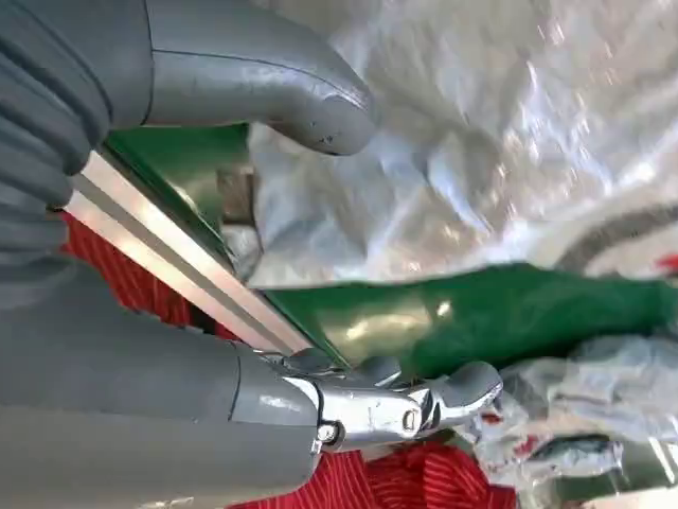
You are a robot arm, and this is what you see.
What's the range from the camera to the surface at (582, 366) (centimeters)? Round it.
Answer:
Estimated at 32 cm.
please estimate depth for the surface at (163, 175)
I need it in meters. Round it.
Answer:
Around 0.24 m.
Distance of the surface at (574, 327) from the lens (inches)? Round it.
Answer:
Somewhere near 13 in.
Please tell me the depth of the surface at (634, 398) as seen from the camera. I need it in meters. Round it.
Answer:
Somewhere near 0.31 m.
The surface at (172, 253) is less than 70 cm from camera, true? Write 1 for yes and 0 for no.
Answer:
1
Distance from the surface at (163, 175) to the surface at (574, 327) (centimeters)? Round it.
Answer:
29 cm
